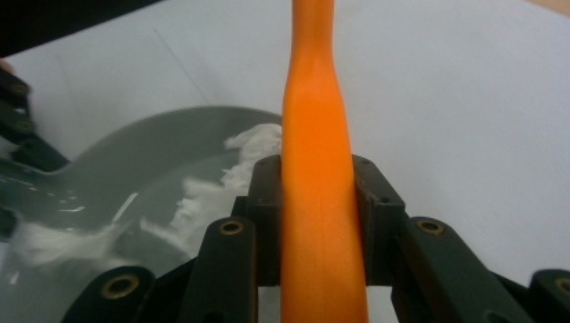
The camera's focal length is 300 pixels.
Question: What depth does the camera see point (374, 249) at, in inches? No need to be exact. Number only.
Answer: 3

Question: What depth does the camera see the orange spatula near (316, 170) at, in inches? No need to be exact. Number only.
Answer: 4

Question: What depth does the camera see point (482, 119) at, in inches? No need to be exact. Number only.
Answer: 8

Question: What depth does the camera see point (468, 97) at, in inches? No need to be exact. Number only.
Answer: 8

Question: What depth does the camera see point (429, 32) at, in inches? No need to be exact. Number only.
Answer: 10

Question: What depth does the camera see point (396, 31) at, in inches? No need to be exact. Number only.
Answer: 10

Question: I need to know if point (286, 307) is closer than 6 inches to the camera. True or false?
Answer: True.

